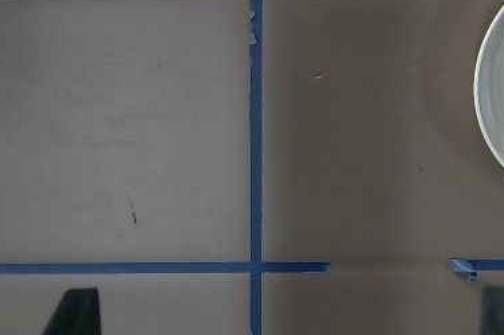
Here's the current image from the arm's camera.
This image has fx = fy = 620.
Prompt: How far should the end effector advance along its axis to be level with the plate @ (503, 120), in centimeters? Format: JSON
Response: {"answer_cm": 34.3}

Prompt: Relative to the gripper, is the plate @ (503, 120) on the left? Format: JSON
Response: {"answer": false}

